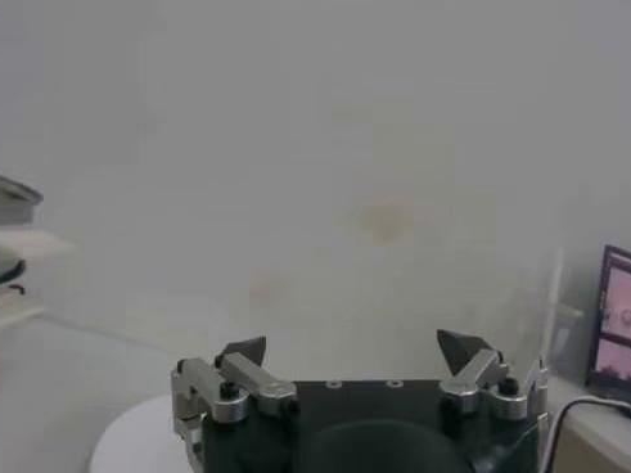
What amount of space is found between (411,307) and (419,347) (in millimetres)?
76

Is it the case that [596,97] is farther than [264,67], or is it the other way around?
[596,97]

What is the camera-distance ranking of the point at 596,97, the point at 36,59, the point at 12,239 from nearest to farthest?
the point at 12,239 < the point at 36,59 < the point at 596,97

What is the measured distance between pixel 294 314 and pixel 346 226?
17.2 centimetres

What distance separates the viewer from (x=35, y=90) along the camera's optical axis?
0.67m

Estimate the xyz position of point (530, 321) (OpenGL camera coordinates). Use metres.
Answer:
(0.383, -0.152, -0.732)

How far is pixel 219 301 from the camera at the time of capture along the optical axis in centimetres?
70.4

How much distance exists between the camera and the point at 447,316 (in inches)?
29.78

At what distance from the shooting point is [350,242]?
2.380 feet

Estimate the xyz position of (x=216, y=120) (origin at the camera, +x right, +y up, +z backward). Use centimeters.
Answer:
(-15.8, 18.6, -69.0)

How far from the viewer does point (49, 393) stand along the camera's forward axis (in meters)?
0.49

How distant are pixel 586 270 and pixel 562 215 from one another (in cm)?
11.9

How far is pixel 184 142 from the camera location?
2.261 ft

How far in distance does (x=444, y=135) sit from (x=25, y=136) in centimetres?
67.5

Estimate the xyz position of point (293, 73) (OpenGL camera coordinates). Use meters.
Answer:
(-0.035, 0.265, -0.698)

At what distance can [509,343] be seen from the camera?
757 mm

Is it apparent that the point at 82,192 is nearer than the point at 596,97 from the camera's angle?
Yes

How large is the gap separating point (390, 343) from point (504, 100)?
18.85 inches

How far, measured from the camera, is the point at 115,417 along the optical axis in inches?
18.95

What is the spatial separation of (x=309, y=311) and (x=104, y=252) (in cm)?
33.9

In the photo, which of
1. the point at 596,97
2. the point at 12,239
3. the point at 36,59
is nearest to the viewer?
the point at 12,239

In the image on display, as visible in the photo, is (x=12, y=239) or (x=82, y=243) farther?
(x=82, y=243)

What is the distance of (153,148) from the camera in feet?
2.25
